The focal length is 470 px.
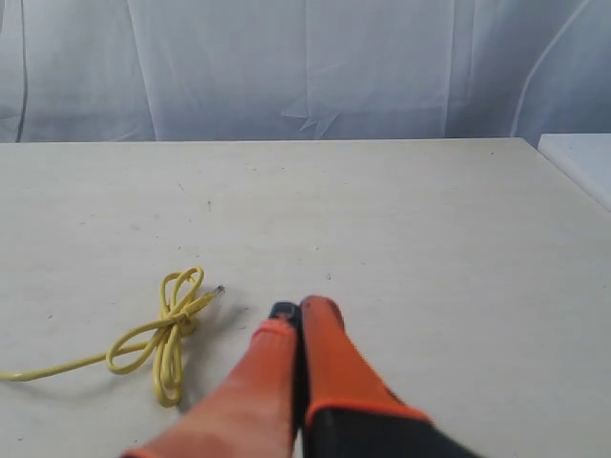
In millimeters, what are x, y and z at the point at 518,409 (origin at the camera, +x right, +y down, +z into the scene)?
(142, 133, 315)

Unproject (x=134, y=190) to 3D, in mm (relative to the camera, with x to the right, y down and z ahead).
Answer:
(-201, -23, 557)

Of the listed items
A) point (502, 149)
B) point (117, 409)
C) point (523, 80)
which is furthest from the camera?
point (523, 80)

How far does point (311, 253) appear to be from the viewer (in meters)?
0.457

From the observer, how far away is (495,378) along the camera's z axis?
336 mm

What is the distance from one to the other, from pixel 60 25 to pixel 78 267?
0.413 metres

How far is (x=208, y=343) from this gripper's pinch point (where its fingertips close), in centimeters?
25.8

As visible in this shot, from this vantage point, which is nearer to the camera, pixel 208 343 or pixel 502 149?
pixel 208 343

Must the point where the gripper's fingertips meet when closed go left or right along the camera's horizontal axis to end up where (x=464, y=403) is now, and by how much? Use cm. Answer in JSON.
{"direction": "right", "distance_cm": 10.8}

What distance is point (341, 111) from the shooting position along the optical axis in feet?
2.433

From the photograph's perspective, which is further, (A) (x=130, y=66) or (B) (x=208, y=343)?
(A) (x=130, y=66)

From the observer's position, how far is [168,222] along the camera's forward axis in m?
0.499

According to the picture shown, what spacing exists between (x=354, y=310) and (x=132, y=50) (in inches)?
20.46

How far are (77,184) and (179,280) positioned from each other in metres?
0.259

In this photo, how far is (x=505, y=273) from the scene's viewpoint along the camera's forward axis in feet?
1.430

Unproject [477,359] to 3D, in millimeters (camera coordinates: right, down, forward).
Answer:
(128, 111, 350)

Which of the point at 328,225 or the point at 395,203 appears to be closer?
the point at 328,225

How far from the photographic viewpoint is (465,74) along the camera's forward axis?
2.354 feet

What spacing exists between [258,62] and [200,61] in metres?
0.084

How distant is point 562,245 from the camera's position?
1.555 ft

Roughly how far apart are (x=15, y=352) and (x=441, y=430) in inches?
11.99

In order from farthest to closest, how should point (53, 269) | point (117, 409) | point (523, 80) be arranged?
point (523, 80) > point (53, 269) > point (117, 409)

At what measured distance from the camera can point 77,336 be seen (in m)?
0.363

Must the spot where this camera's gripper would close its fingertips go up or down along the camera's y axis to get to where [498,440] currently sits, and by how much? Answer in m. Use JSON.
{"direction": "down", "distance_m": 0.112}

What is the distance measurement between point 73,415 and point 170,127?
518 mm

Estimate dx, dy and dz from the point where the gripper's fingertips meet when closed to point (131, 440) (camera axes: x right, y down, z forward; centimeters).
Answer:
(-10.6, 11.0, 17.2)

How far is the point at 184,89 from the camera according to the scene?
0.717 meters
